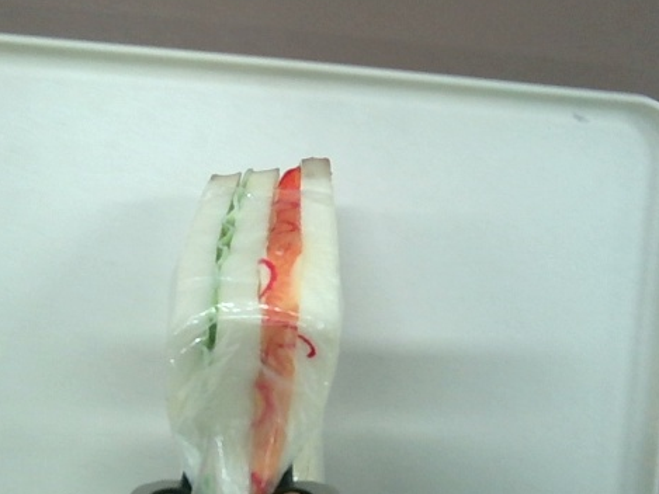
Point to the sandwich, then give the depth in centimetres. Answer: 256,347, 12 centimeters
How far is it from point 135,223 over to point 18,392? Round it. Answer: 10 centimeters
How far is the tray at 510,221 to point 125,28? Round it. Answer: 21 centimeters
I want to know how far point 59,456 is from the camera. Round it. Answer: 24 centimeters
